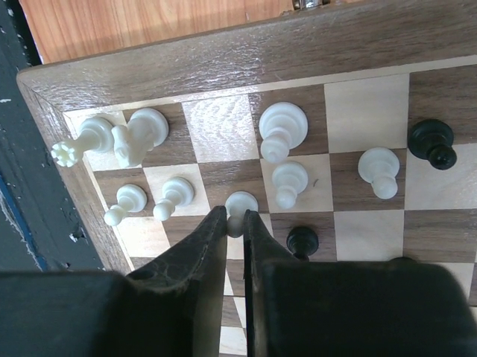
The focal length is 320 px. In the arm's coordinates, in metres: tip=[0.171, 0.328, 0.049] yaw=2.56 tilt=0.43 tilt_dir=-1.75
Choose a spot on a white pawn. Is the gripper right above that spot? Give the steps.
White pawn: pixel (241, 201)
Where the gripper would land: (238, 207)
Error right in the image: about 0.001 m
Error up in the image: about 0.002 m
Image right, in the arm's axes = (cos(yaw), sin(yaw)) = (cos(2.56), sin(2.56)) = (-0.836, 0.549)
Image up, in the arm's axes = (-sin(yaw), cos(yaw)) = (-0.549, -0.836)
Move = error right * image right + error up * image up = 0.001 * (-0.836, 0.549) + 0.002 * (-0.549, -0.836) = (-0.002, -0.001) m
Goal = tip + move = (0.171, 0.328) + (-0.002, -0.001) = (0.169, 0.327) m
Distance to move = sqrt((-0.002)^2 + (-0.001)^2) = 0.002 m
Lined up (within 0.02 m)? 0.002 < 0.02, so yes
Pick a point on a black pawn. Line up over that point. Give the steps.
Black pawn: pixel (302, 239)
Where the gripper would land: (238, 207)
Error right in the image: about 0.031 m
Error up in the image: about -0.014 m
Image right, in the arm's axes = (cos(yaw), sin(yaw)) = (cos(2.56), sin(2.56)) = (-0.836, 0.549)
Image up, in the arm's axes = (-sin(yaw), cos(yaw)) = (-0.549, -0.836)
Move = error right * image right + error up * image up = 0.031 * (-0.836, 0.549) + (-0.014) * (-0.549, -0.836) = (-0.018, 0.029) m
Goal = tip + move = (0.171, 0.328) + (-0.018, 0.029) = (0.153, 0.357) m
Distance to move = sqrt((-0.018)^2 + 0.029^2) = 0.034 m
Already lined up (within 0.02 m)? 0.034 >= 0.02, so no
